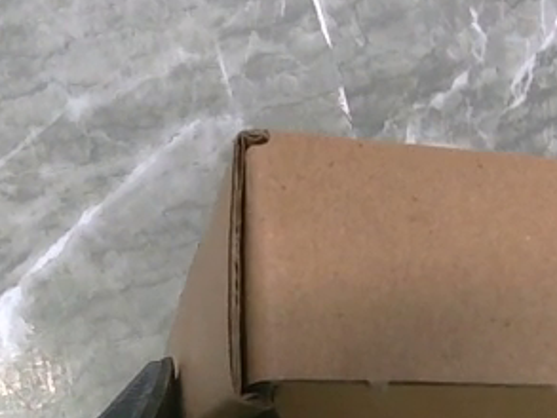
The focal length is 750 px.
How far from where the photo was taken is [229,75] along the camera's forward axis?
0.772ft

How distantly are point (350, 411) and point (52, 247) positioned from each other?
0.095 metres

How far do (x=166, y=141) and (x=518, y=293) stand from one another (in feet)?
0.463

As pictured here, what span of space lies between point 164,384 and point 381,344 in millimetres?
46

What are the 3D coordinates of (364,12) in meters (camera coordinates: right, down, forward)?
(0.027, -0.063, 0.253)

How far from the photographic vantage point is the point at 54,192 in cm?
21.1

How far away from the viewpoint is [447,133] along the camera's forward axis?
246 mm

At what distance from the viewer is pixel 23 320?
0.198 m

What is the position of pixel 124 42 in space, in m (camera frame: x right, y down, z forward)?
(-0.047, -0.050, 0.231)

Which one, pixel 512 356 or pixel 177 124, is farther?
pixel 177 124

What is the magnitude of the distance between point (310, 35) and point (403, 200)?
0.149 m

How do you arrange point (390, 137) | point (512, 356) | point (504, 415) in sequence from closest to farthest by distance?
point (512, 356) < point (504, 415) < point (390, 137)

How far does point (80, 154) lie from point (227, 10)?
2.64 inches

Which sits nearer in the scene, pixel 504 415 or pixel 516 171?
pixel 516 171

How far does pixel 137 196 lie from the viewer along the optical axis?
8.52 inches

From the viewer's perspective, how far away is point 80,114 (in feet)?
0.724

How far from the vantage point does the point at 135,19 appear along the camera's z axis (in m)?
0.234

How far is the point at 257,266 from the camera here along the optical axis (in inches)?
3.90

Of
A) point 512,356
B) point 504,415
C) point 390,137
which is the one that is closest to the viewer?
point 512,356

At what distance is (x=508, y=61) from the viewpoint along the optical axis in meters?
0.260

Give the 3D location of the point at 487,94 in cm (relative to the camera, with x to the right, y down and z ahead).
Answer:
(6.8, -3.7, 25.4)
